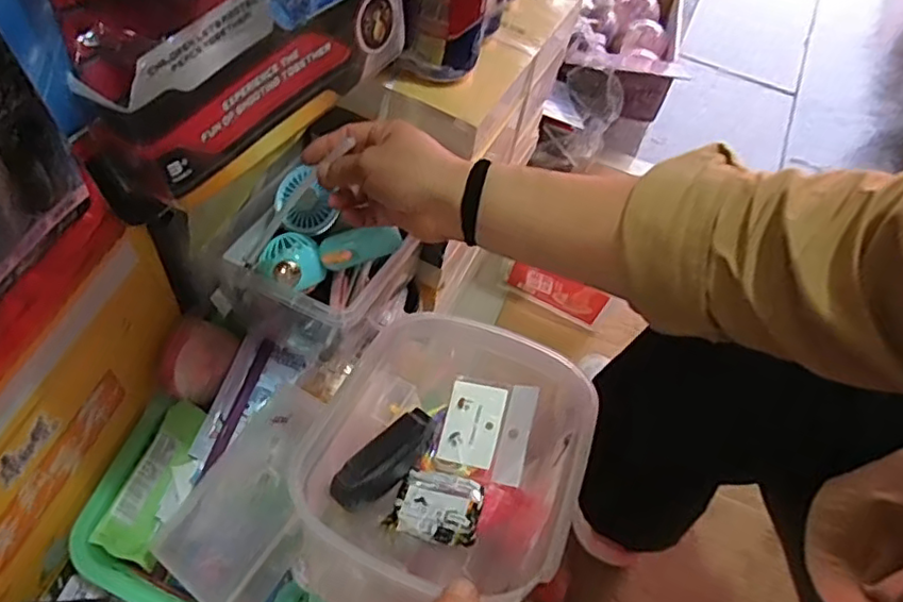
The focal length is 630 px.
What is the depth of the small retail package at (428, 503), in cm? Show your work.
Opposite edges: (395, 498), (480, 518)
Real size ~ 5.9 cm
Size in the image = sqrt((480 - 395)**2 + (518 - 498)**2) = 87 px
Distance from the camera = focal length * real size / size in the image = 630 * 5.9 / 87 = 42.7 cm
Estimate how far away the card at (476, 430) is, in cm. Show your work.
Opposite edges: (482, 384), (462, 468)
Real size ~ 6.3 cm
Size in the image = sqrt((482 - 462)**2 + (468 - 384)**2) = 86 px
Distance from the camera = focal length * real size / size in the image = 630 * 6.3 / 86 = 46.2 cm
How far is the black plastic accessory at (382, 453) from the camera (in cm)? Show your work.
Opposite edges: (336, 502), (433, 420)
Real size ~ 8.7 cm
Size in the image = sqrt((433 - 336)**2 + (502 - 420)**2) = 127 px
Distance from the camera = focal length * real size / size in the image = 630 * 8.7 / 127 = 43.2 cm
